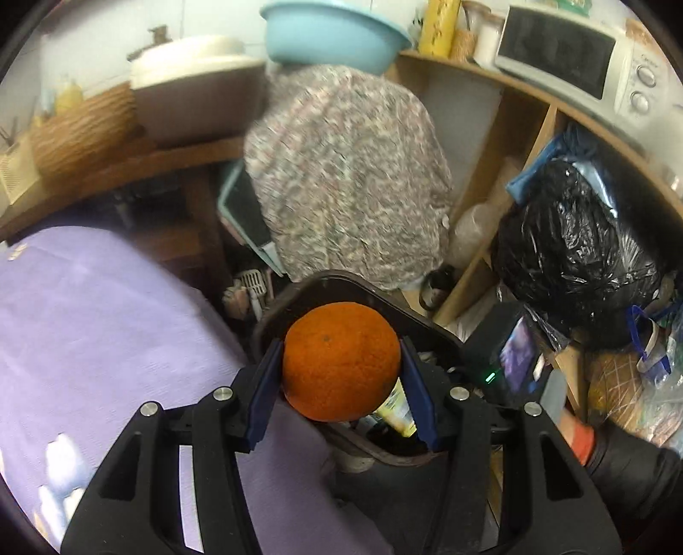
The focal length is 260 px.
- Could you tell me how far apart the surface at (449, 361) and the surface at (474, 154) really are? Use inches. No need to be exact.
- Straight line: 27 inches.
- what depth is the surface at (322, 56) at
Use inches. No need to be exact.
- It's roughly 14 inches from the lens.
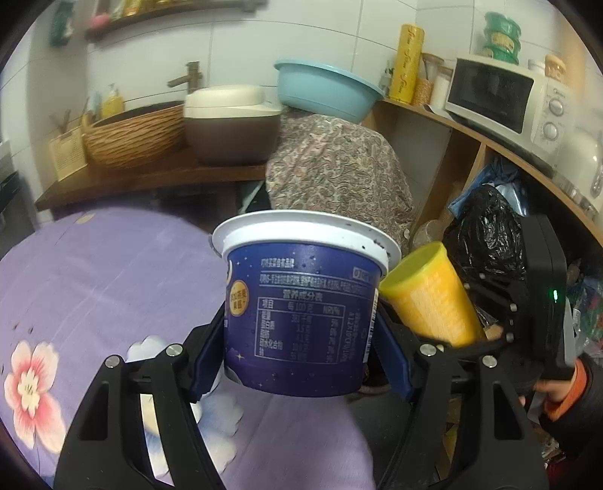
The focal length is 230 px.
- Could you tell me how far apart the surface at (418, 87) and the surface at (243, 136) really are? Use inches. No need to be exact.
- Straight line: 29 inches.
- what depth is the surface at (183, 86) at
Use inches. No need to be exact.
- It's roughly 26 inches from the lens.
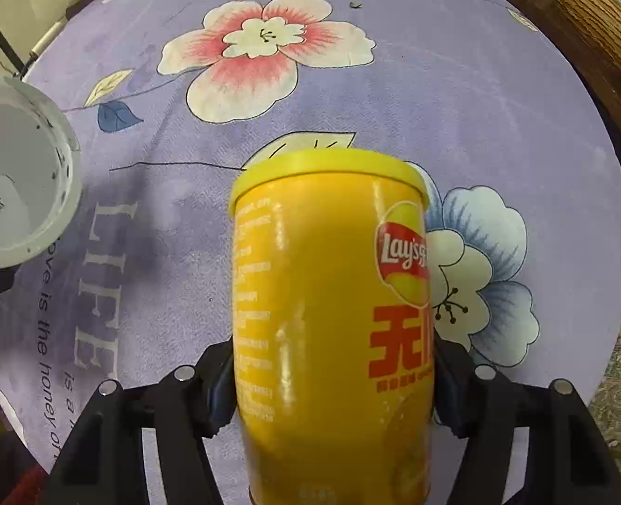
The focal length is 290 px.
- Could you tell me how far apart the surface at (445, 253) and the surface at (357, 164) really are? Use inches. No need to be exact.
- Straight line: 3 inches.
- what depth is the surface at (447, 214) at
Use inches. No need to be exact.
- It's roughly 5 inches from the lens.
